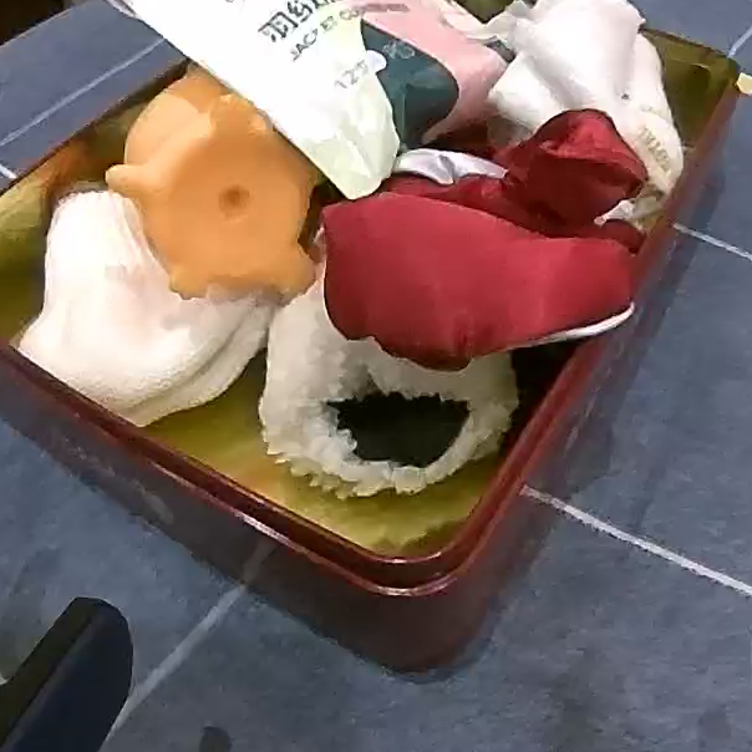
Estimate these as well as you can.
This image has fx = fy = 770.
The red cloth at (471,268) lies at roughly 152 millimetres from the camera.
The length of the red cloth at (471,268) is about 63 millimetres.
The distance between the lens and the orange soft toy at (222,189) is 168 millimetres.
